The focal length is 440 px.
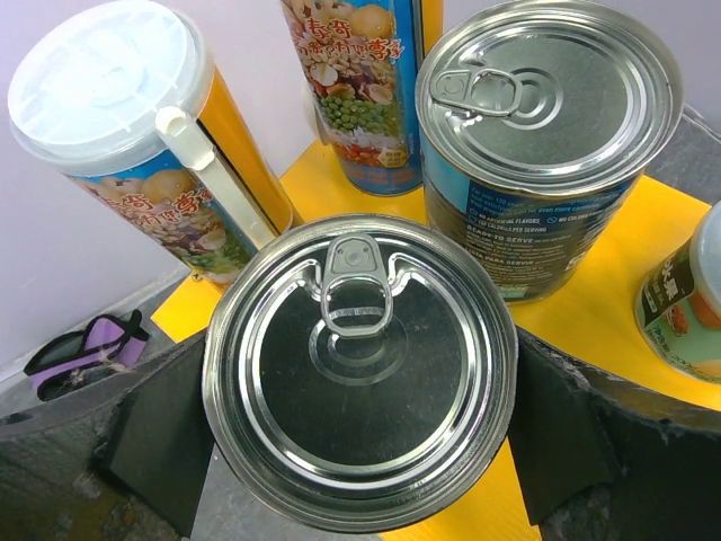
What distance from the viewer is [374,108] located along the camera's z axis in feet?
0.671

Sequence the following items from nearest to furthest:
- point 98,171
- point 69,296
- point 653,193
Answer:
point 98,171, point 653,193, point 69,296

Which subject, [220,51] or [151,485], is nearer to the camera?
[151,485]

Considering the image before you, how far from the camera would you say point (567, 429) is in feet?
0.299

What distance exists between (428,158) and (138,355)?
2.013ft

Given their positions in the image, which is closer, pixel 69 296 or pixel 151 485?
pixel 151 485

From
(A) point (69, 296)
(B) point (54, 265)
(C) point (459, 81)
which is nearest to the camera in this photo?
(C) point (459, 81)

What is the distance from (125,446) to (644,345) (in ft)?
0.736

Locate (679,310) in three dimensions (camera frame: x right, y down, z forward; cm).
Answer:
(12.8, 1.7, 17.8)

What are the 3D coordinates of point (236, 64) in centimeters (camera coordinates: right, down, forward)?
(-14.3, -22.3, 47.5)

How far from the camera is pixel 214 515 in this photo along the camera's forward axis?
1.761 ft

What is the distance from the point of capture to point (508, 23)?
162 millimetres

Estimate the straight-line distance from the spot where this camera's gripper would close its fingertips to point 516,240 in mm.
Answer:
66

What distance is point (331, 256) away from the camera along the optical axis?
13.5 centimetres

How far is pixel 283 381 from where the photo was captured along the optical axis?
12.1 cm

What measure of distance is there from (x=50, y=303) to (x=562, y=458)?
0.691m

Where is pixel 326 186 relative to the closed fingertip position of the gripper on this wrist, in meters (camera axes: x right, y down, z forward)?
(-0.024, -0.072, 0.130)

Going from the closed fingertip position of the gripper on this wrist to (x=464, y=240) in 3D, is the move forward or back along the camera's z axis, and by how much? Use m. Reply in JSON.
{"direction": "forward", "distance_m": 0.032}

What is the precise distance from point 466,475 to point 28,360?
76.6 cm

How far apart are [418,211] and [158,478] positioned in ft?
0.666

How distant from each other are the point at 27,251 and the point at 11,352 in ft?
0.704

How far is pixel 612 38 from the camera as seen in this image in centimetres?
15.3

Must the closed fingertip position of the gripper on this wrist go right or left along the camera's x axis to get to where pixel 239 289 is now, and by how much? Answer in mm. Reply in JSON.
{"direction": "left", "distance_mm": 36}

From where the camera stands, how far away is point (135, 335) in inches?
24.74

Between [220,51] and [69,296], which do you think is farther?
[69,296]

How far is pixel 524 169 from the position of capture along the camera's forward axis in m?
0.139

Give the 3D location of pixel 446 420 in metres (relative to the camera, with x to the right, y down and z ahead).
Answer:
(0.020, 0.038, 0.111)
